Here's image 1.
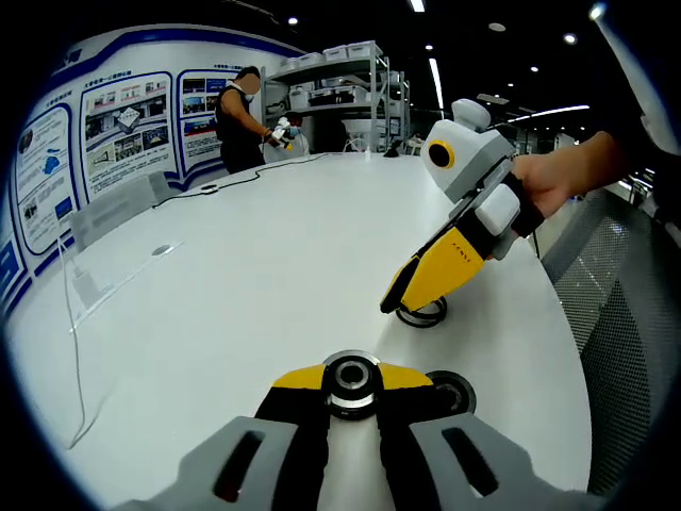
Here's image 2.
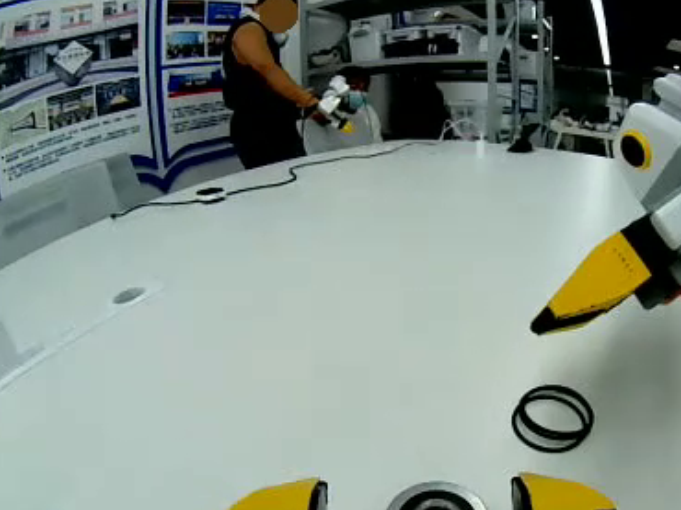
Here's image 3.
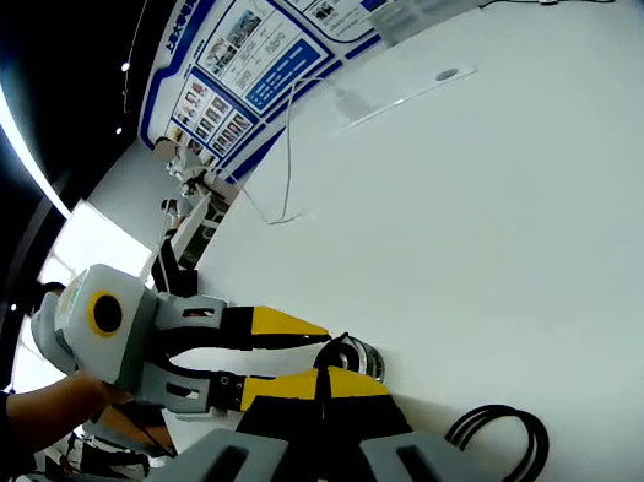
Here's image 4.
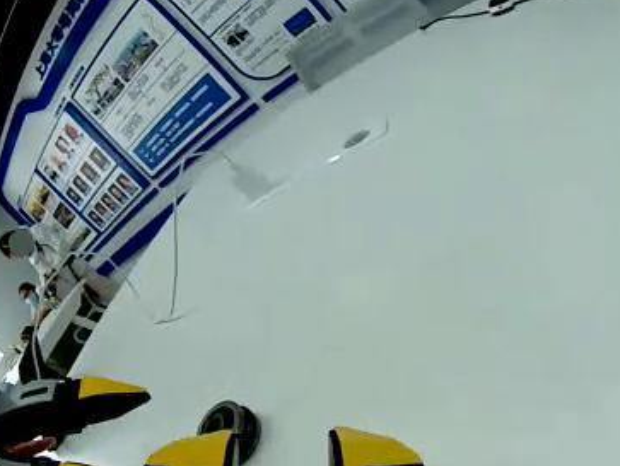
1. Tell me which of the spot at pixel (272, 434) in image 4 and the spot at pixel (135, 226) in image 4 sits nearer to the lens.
Going with the spot at pixel (272, 434) in image 4.
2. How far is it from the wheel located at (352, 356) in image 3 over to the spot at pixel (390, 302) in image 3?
approx 47 mm
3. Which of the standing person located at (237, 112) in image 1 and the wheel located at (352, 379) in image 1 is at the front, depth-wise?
The wheel is nearer.
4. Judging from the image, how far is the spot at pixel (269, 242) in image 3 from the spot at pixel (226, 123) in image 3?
It's about 2890 mm.
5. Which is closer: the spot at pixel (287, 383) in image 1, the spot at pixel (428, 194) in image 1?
Going with the spot at pixel (287, 383) in image 1.
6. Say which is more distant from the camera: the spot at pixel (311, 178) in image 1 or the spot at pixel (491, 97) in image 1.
It's the spot at pixel (491, 97) in image 1.
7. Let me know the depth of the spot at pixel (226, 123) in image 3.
About 2686 mm from the camera.
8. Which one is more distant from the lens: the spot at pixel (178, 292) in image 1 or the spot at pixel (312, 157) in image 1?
The spot at pixel (312, 157) in image 1 sits farther back.
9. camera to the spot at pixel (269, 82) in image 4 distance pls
I'd estimate 2106 mm.
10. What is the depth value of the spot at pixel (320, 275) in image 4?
286 mm from the camera.
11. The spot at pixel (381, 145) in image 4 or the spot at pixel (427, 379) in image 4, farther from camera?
The spot at pixel (381, 145) in image 4 is further away.
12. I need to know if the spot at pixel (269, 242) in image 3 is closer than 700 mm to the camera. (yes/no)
yes
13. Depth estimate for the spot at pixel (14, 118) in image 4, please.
Roughly 2406 mm from the viewpoint.
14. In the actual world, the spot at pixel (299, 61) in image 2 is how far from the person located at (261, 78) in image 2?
1148 mm
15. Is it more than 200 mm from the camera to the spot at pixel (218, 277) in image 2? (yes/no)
yes
